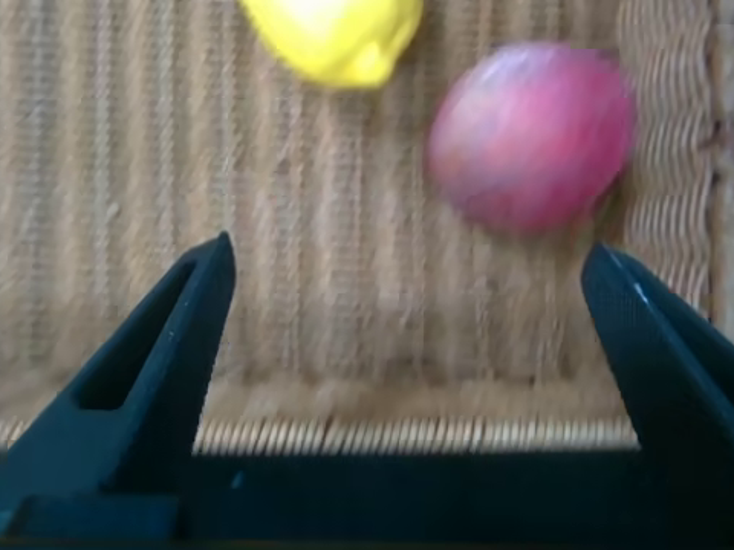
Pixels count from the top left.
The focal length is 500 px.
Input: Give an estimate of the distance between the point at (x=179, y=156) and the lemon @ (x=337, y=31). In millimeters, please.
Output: They're about 97 mm apart.
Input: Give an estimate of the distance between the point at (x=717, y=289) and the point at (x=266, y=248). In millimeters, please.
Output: They're about 174 mm apart.
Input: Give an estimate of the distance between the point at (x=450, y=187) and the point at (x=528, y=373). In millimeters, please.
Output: They're about 95 mm apart.
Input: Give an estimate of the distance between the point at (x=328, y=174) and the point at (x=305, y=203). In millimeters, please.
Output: They're about 17 mm apart.
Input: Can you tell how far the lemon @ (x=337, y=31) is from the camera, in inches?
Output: It's 6.7 in away.
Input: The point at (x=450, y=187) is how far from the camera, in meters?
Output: Depth: 0.189 m.
